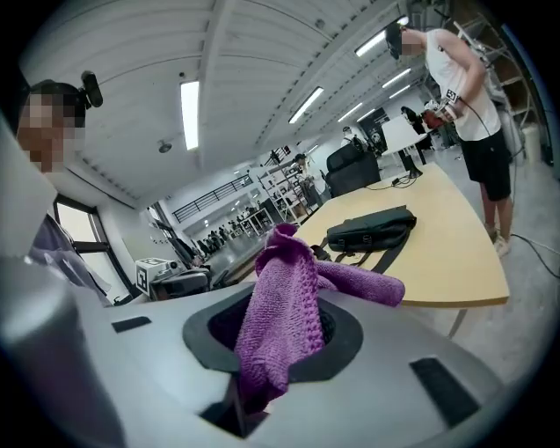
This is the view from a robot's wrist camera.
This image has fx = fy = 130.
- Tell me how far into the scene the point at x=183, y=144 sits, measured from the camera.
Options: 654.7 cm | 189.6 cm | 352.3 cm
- 189.6 cm
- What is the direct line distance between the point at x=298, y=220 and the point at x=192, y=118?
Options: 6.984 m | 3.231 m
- 3.231 m
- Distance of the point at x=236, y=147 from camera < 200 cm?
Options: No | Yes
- No
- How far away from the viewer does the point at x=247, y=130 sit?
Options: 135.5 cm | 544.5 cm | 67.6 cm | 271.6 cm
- 271.6 cm
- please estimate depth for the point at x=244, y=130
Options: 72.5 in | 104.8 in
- 104.8 in
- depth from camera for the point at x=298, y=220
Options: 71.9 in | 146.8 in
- 146.8 in
